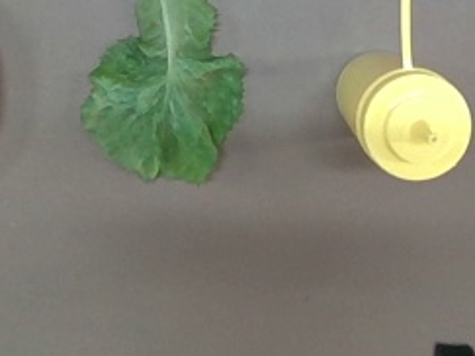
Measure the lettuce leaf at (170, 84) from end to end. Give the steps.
Physical span ~ 14.3 cm
Edge pixels: (127, 169), (212, 4)
Apparent span = sqrt((212 - 127)**2 + (169 - 4)**2) = 186 px
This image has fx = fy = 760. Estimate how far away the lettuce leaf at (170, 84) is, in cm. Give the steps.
Depth = focal length * physical span / apparent span = 760 * 14.3 / 186 = 58.4 cm
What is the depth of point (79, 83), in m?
0.59
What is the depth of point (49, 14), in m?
0.58
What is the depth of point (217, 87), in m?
0.58
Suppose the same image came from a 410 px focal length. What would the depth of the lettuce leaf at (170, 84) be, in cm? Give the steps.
Depth = focal length * physical span / apparent span = 410 * 14.3 / 186 = 31.5 cm
